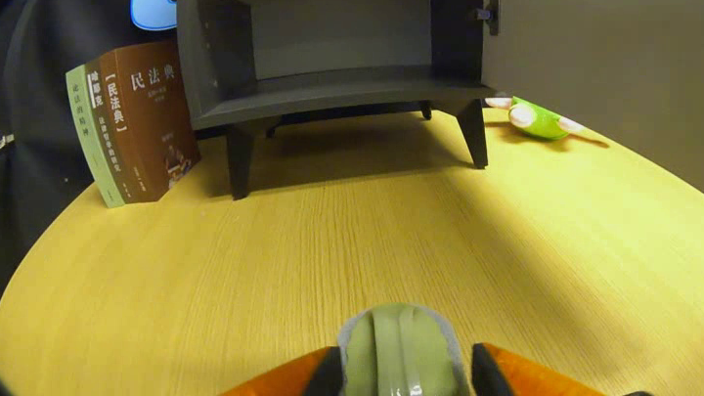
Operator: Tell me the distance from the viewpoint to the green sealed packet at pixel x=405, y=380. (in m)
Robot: 0.112 m.
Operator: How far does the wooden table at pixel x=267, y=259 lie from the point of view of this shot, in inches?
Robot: 11.4 in.
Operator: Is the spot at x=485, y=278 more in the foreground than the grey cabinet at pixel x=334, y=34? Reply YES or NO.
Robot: YES.
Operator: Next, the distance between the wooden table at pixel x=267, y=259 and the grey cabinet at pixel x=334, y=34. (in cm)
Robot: 47.9 cm.
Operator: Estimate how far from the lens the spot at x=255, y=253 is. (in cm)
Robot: 29.8 cm.
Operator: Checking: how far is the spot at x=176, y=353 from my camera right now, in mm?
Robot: 193 mm.
